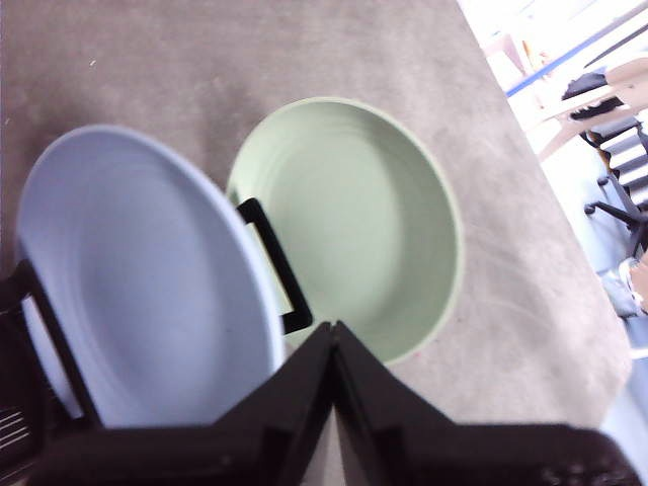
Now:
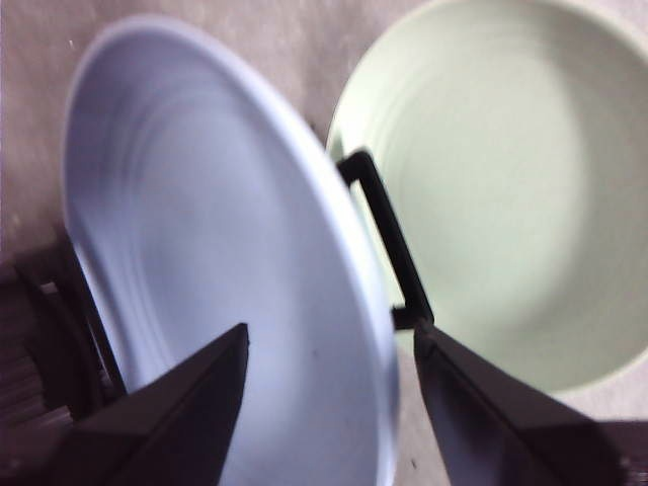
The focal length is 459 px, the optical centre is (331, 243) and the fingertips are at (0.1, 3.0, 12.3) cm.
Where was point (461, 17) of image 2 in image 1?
[313, 113]
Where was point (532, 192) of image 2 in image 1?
[369, 225]
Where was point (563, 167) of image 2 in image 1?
[386, 209]
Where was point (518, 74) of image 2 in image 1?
[353, 149]
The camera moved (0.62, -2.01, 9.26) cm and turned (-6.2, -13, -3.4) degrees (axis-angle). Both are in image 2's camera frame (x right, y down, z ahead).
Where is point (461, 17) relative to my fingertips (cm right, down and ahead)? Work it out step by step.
Same point in image 1: (313, 113)
Lens distortion: small
Without the rotation = (313, 113) rotated by (6.2, 13, 3.4) degrees = (429, 56)
Parallax in y = 56 - 17 = 39 px
Pixels from centre = 56 - 243 = -187 px
Depth = (focal length * move down - pixels from centre * move ahead) / parallax = (459 * (-2.01) - (-187) * 9.26) / 39 = (-922.59 - (-1731.62)) / 39 = 809.03 / 39 = 20.7 cm
Right of the camera = (x - centre x) * depth / focal length = (461 - 331) * 20.7 / 459 = 5.9 cm
Down from the camera = (y - centre y) * depth / focal length = (17 - 243) * 20.7 / 459 = -10.2 cm
Offset = (right, down, depth) - fingertips = (5.9, -10.2, 20.7) - (0.1, 3.0, 12.3) = (5.8, -13.2, 8.4) cm
Would the fingertips close on that exact spot? no
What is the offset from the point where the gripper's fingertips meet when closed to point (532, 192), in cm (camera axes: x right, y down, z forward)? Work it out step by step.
Same point in image 1: (369, 225)
Lens distortion: small
Without the rotation = (369, 225) rotated by (6.2, 13, 3.4) degrees = (481, 178)
Parallax in x = 481 - 532 = -51 px
Pixels from centre = 481 - 331 = 150 px
Depth = (focal length * move right - pixels from centre * move ahead) / parallax = (459 * 0.62 - 150 * 9.26) / (-51) = (284.58 - 1389) / (-51) = -1104.42 / (-51) = 21.7 cm
Right of the camera = (x - centre x) * depth / focal length = (532 - 331) * 21.7 / 459 = 9.5 cm
Down from the camera = (y - centre y) * depth / focal length = (192 - 243) * 21.7 / 459 = -2.4 cm
Offset = (right, down, depth) - fingertips = (9.5, -2.4, 21.7) - (0.1, 3.0, 12.3) = (9.4, -5.4, 9.4) cm
Would the fingertips close on that exact spot? no
